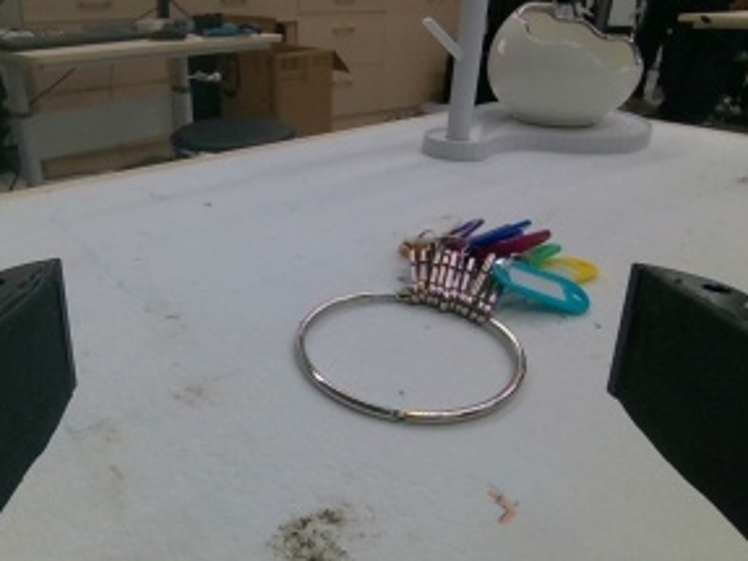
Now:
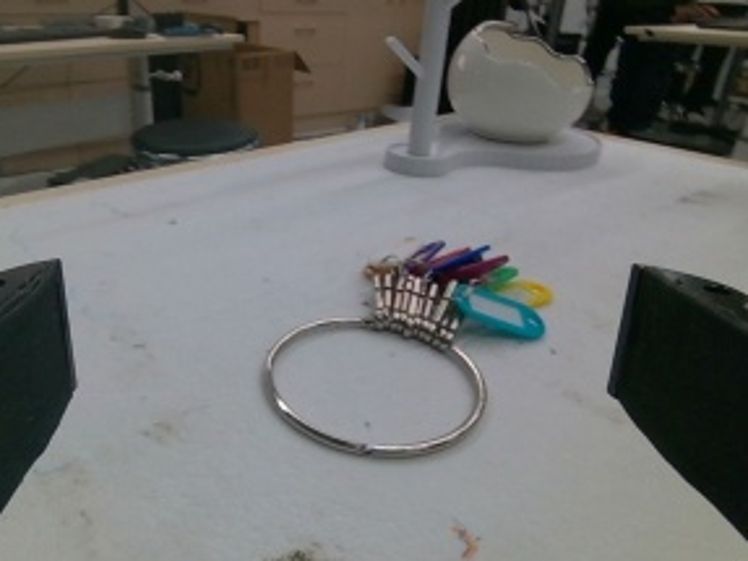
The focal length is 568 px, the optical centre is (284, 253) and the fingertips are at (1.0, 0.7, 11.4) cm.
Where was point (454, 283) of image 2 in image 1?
[493, 256]
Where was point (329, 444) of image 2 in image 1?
[362, 410]
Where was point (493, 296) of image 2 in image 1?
[535, 270]
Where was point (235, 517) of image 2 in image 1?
[265, 477]
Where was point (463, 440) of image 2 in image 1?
[501, 408]
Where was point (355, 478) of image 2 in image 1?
[388, 443]
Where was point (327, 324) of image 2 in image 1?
[359, 298]
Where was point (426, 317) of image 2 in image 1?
[463, 290]
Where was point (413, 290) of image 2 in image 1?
[449, 264]
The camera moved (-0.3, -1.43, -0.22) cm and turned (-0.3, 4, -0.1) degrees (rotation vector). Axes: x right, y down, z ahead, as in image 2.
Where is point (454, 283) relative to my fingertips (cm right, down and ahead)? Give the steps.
In image 1: (493, 256)
Lens distortion: small
With the camera's turn undone = (493, 256) rotated by (0.3, -4, 0.1) degrees = (449, 253)
Shift in y = 253 - 283 = -30 px
Pixels from centre = 253 - 253 = 0 px
Depth = (focal length * move down - pixels from centre * move ahead) / shift = (568 * (-1.43) - 0 * (-0.22)) / (-30) = (-812.24 - 0) / (-30) = -812.24 / (-30) = 27.1 cm
Right of the camera = (x - centre x) * depth / focal length = (454 - 284) * 27.1 / 568 = 8.1 cm
Down from the camera = (y - centre y) * depth / focal length = (283 - 253) * 27.1 / 568 = 1.4 cm
From the fingertips = (right, down, depth) - fingertips = (8.1, 1.4, 27.1) - (1.0, 0.7, 11.4) = (7.1, 0.7, 15.7) cm
Between the fingers? no
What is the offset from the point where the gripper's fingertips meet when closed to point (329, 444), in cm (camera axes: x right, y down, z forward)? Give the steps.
In image 1: (362, 410)
Lens distortion: small
With the camera's turn undone = (362, 410) rotated by (0.3, -4, 0.1) degrees = (322, 406)
Shift in y = 406 - 444 = -38 px
Pixels from centre = 406 - 253 = 153 px
Depth = (focal length * move down - pixels from centre * move ahead) / shift = (568 * (-1.43) - 153 * (-0.22)) / (-38) = (-812.24 - (-33.66)) / (-38) = -778.58 / (-38) = 20.5 cm
Right of the camera = (x - centre x) * depth / focal length = (329 - 284) * 20.5 / 568 = 1.6 cm
Down from the camera = (y - centre y) * depth / focal length = (444 - 253) * 20.5 / 568 = 6.9 cm
From the fingertips = (right, down, depth) - fingertips = (1.6, 6.9, 20.5) - (1.0, 0.7, 11.4) = (0.6, 6.2, 9.1) cm
Between the fingers? no
